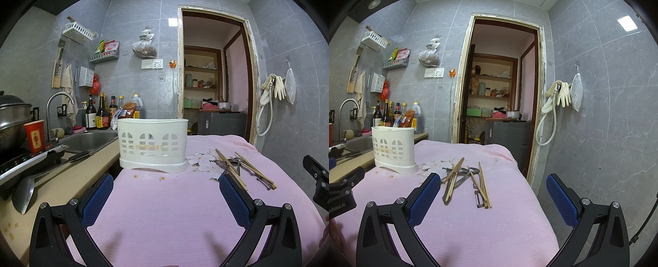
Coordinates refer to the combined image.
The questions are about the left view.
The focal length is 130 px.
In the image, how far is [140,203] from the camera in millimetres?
194

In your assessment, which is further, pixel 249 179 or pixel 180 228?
pixel 249 179

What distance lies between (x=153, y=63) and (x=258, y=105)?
3.191ft

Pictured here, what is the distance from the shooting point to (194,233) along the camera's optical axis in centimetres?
13.3

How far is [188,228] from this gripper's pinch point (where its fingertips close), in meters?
0.099

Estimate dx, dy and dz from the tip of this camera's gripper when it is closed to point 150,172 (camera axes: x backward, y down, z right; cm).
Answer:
(-17.3, 4.9, -3.7)

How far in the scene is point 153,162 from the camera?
305 mm

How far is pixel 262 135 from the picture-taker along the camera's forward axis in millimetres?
849

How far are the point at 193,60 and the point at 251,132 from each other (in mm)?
1788

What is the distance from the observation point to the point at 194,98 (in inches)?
86.15

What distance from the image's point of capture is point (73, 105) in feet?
2.100

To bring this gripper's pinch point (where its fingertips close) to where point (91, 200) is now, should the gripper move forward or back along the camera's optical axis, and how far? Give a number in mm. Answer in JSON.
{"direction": "back", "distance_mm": 63}

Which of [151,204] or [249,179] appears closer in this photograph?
[151,204]

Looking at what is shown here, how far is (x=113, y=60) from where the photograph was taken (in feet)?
2.856

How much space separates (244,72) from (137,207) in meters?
1.783

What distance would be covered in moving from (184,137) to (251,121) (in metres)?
1.033

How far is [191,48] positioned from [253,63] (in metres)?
1.446

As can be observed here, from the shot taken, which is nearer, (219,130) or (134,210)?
(134,210)

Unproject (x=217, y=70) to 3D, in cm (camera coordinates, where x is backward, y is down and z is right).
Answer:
(-194.0, -126.3, 95.6)

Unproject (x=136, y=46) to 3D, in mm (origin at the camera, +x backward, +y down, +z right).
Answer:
(-751, -692, -217)

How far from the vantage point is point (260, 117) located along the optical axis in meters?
0.897

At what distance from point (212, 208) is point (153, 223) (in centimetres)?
10.0

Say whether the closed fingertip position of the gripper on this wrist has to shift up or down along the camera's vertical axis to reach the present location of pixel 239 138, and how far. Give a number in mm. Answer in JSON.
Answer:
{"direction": "up", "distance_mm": 35}

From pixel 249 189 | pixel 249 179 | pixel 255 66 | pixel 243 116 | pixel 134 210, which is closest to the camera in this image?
pixel 134 210

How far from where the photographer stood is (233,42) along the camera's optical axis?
50.67 inches

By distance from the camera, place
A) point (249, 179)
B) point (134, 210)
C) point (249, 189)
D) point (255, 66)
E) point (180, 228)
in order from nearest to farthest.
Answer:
point (180, 228)
point (134, 210)
point (249, 189)
point (249, 179)
point (255, 66)

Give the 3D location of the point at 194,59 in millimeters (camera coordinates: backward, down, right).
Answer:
(-2009, -1516, 547)
